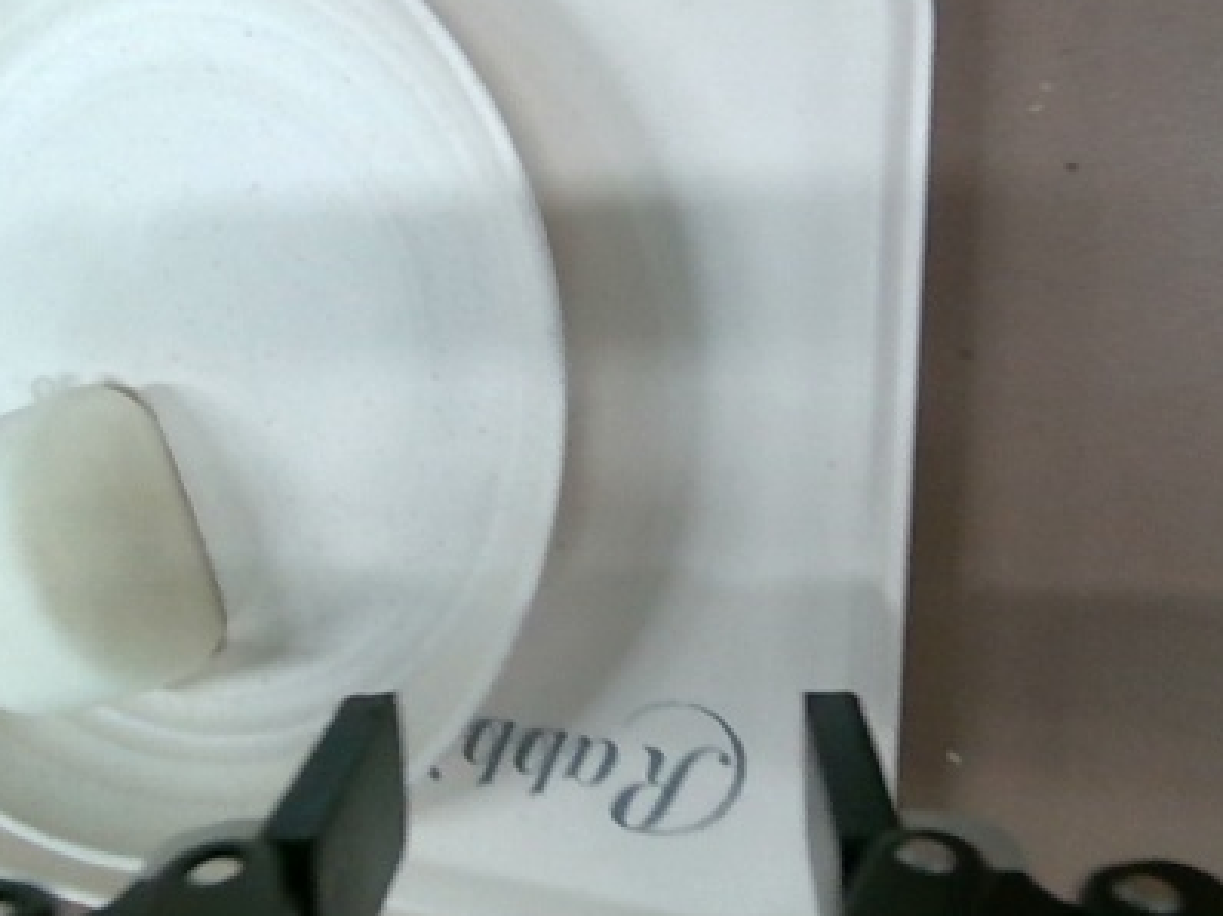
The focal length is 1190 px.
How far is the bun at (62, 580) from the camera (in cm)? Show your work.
Physical span ≈ 5.9 cm
Edges: (4, 415), (106, 701)
Apparent span = sqrt((106 - 4)^2 + (701 - 415)^2) = 304 px
Distance from the camera = focal length * physical span / apparent span = 1190 * 5.9 / 304 = 23.1 cm
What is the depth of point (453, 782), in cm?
24.2
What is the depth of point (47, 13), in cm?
25.9
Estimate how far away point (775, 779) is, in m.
0.220
